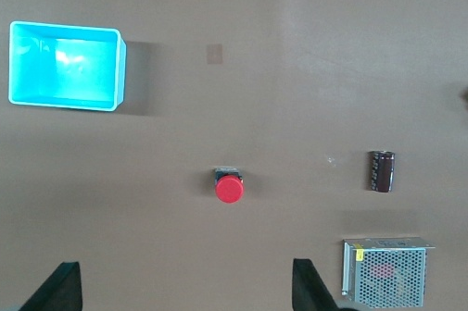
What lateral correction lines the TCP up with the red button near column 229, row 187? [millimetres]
34mm to the right
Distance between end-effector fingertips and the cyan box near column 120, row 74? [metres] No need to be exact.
Approx. 0.39m
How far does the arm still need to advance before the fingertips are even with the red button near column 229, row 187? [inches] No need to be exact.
Approx. 13in
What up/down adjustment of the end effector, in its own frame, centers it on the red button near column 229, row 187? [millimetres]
40mm down
